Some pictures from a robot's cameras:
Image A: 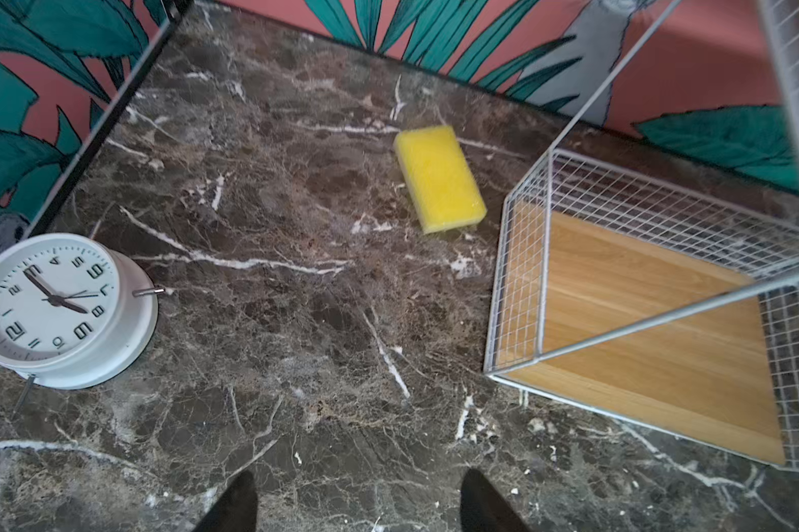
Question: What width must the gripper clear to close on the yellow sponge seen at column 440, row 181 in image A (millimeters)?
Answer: 72 mm

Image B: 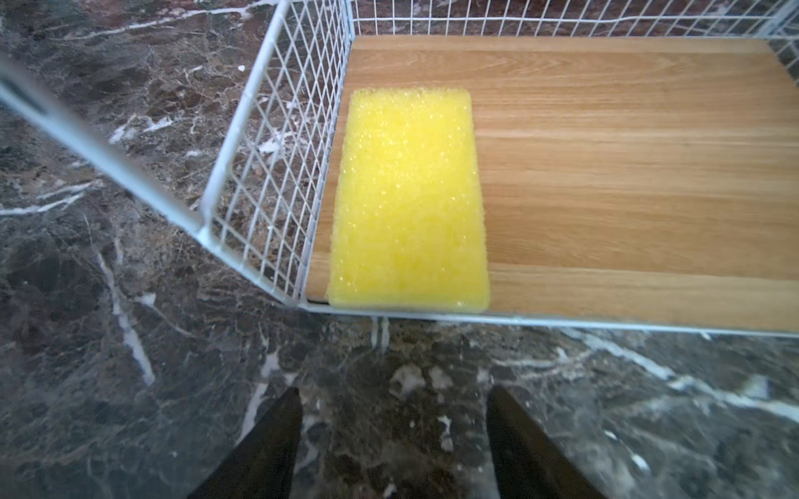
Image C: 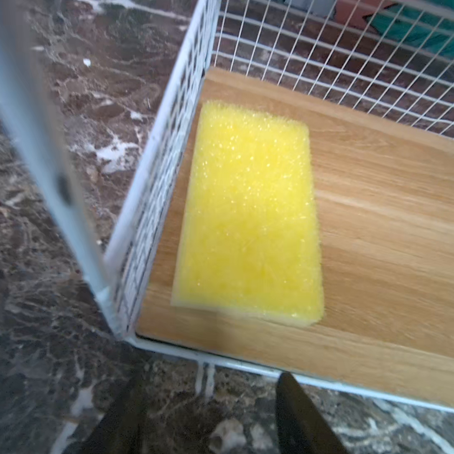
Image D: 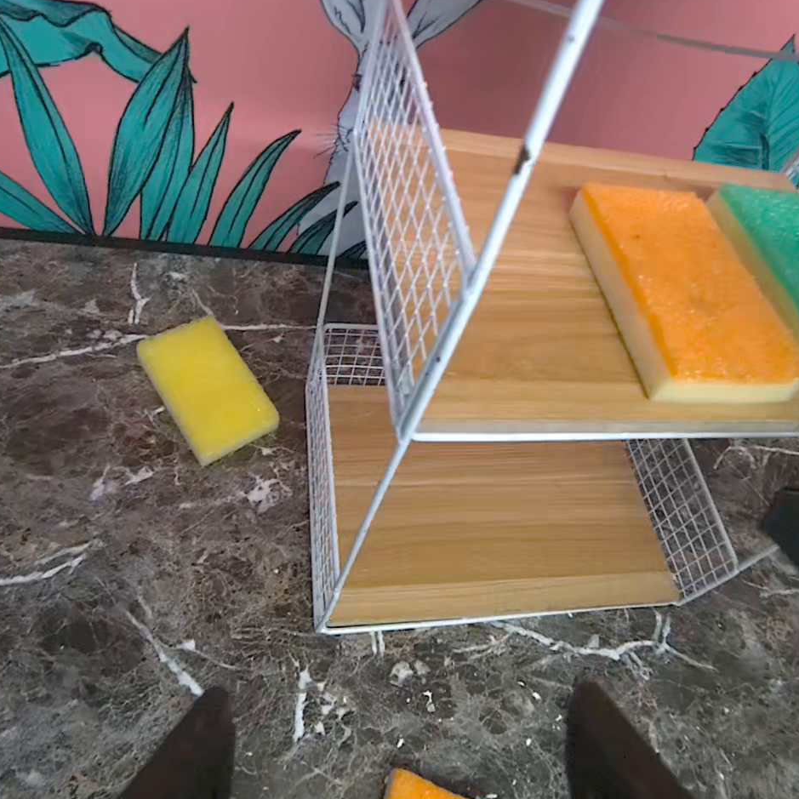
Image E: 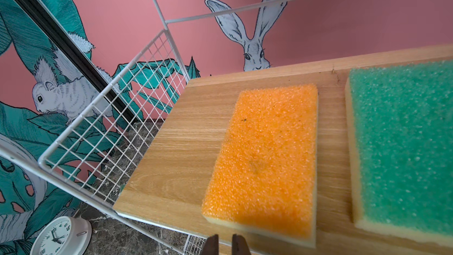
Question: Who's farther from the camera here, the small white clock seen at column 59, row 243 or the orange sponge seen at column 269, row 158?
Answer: The small white clock

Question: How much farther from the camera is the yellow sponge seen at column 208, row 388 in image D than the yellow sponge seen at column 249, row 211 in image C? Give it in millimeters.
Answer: 322 mm

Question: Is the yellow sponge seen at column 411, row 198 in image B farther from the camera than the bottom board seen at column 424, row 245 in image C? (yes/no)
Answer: No

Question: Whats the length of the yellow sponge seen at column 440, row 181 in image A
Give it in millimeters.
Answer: 118 mm

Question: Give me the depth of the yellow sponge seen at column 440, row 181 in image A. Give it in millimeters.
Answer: 371 mm

